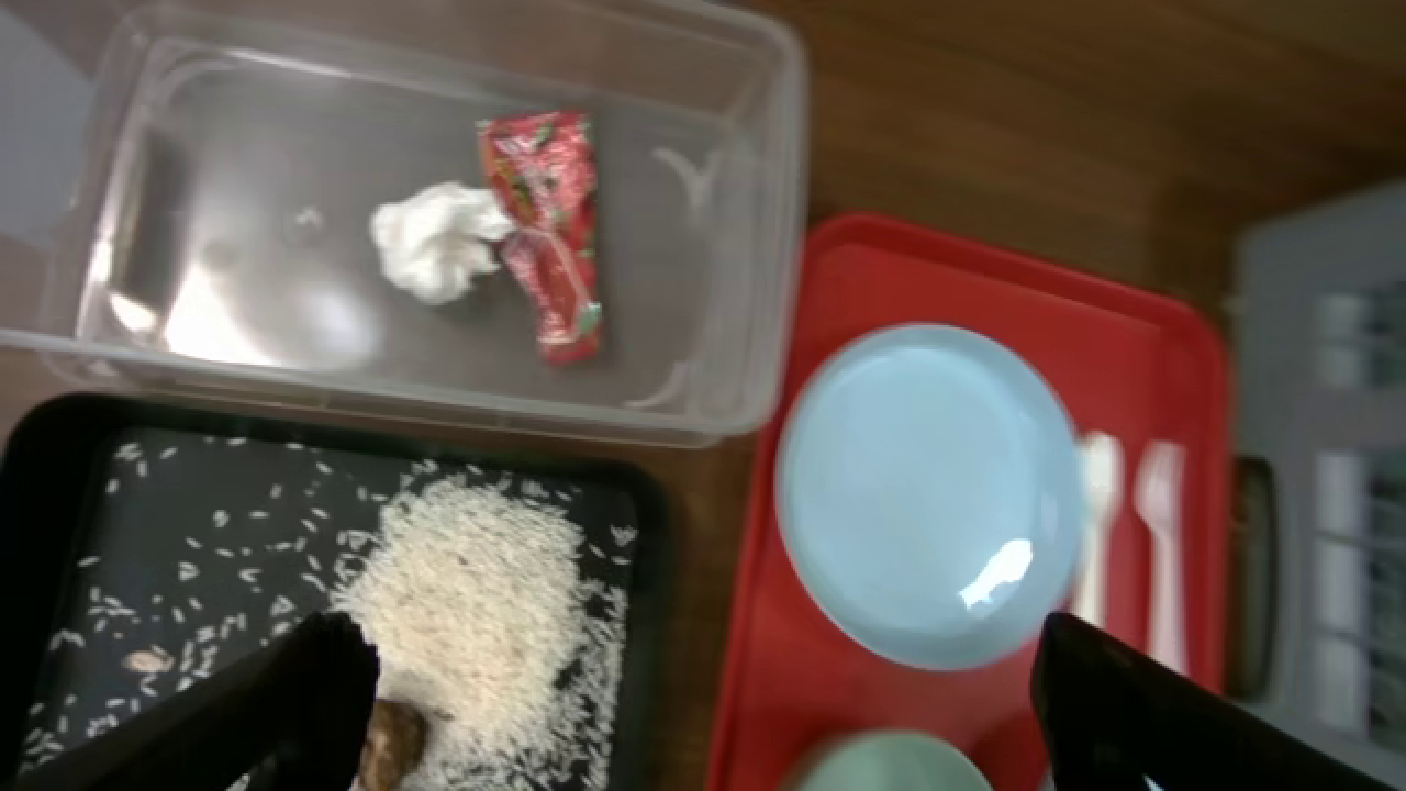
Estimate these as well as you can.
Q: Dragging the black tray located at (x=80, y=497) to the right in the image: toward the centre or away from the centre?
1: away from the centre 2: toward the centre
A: 2
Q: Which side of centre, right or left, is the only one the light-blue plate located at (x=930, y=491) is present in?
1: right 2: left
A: 1
